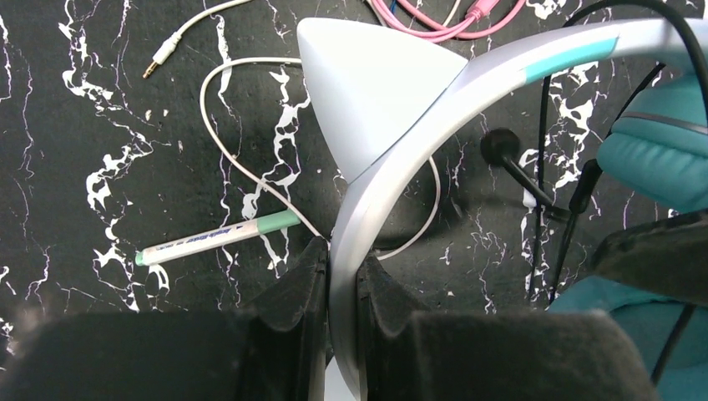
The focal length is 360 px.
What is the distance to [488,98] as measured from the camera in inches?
3.72

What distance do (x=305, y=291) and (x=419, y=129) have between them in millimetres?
52

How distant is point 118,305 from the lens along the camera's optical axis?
278 mm

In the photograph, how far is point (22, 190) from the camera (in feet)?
0.816

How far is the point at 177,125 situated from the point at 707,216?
0.873 ft

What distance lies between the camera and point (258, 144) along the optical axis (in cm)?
25.7

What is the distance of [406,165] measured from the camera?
0.330 ft

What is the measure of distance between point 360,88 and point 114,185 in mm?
228

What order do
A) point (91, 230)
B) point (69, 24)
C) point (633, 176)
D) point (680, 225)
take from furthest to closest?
point (91, 230), point (69, 24), point (633, 176), point (680, 225)

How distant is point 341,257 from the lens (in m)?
0.107

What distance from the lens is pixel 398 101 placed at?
0.331 ft

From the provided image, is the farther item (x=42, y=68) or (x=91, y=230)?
(x=91, y=230)

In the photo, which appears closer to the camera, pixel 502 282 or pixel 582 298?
pixel 582 298

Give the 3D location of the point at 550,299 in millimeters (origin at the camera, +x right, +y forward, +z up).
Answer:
(179, 316, -84)

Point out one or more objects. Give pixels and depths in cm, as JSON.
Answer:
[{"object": "white cat-ear headband", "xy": [392, 159], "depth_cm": 10.0}, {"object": "pen", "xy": [217, 238], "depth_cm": 26.6}]

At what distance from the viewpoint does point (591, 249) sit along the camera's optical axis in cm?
30.8

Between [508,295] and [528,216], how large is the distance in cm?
7.1

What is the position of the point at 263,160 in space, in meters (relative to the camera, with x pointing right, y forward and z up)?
(-0.061, 0.260, 0.031)
